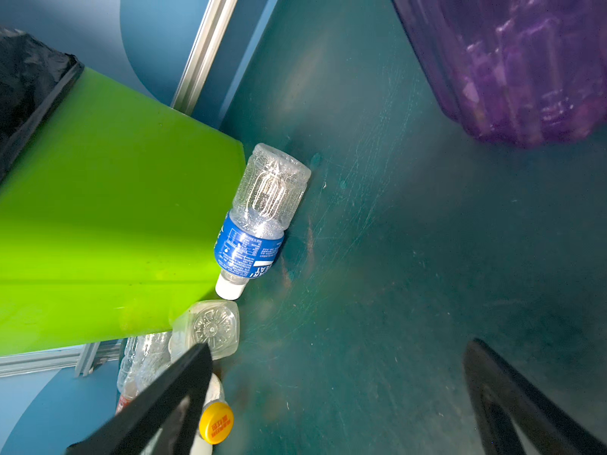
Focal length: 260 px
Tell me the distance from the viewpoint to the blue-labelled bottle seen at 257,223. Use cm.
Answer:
About 25.5 centimetres.
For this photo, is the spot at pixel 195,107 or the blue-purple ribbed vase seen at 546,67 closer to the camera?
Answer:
The blue-purple ribbed vase seen at 546,67.
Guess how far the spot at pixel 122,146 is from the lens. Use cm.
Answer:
About 28.8 centimetres.
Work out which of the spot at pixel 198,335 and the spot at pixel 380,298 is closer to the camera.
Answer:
The spot at pixel 380,298.
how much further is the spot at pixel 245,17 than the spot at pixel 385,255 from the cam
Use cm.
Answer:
About 24.0 centimetres.
